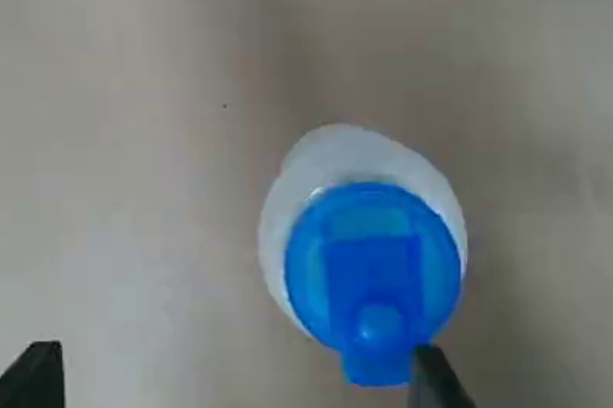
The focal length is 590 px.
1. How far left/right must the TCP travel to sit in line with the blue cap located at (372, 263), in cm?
Roughly 4.2 cm right for the blue cap located at (372, 263).
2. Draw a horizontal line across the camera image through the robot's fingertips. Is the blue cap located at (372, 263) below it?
No.
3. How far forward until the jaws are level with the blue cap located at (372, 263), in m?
About 0.046 m.
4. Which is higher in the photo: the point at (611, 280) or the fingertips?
In the photo, the point at (611, 280) appears higher than the fingertips.
